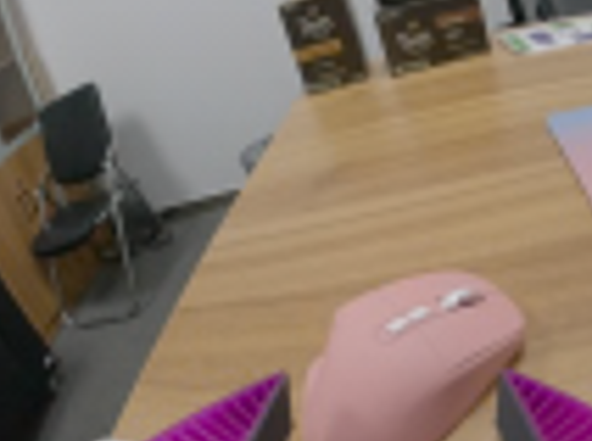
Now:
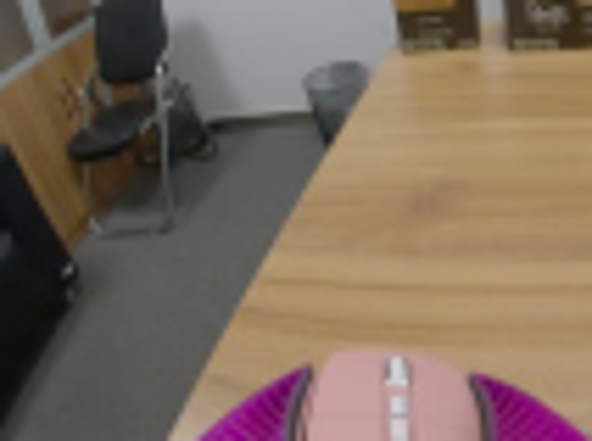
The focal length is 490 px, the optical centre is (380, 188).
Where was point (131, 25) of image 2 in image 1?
[75, 124]
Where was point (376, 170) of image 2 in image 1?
[289, 169]
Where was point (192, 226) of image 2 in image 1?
[158, 306]
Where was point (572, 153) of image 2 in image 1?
[433, 127]
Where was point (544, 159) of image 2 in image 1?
[412, 135]
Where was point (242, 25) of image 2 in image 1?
[177, 114]
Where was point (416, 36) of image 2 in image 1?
[316, 80]
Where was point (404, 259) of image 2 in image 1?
[310, 212]
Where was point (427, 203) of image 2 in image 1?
[326, 179]
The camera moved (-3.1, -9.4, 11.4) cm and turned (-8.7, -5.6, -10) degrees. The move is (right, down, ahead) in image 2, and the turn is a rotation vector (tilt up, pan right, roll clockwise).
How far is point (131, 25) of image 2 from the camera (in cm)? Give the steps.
Match in image 1: (75, 124)
Lens distortion: too large to triangulate
Depth by eye ~ 169.3 cm
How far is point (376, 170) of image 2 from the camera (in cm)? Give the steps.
Match in image 1: (289, 169)
Lens distortion: small
Corrected for the turn = (289, 169) rotated by (8.7, 5.6, 10) degrees = (348, 83)
Disparity in y = 83 - 170 = -87 px
Pixels from centre = 83 - 188 = -105 px
Depth = (focal length * move down - pixels from centre * move ahead) / disparity = (490 * (-9.4) - (-105) * 11.4) / (-87) = (-4606 - (-1197)) / (-87) = -3409 / (-87) = 39.2 cm
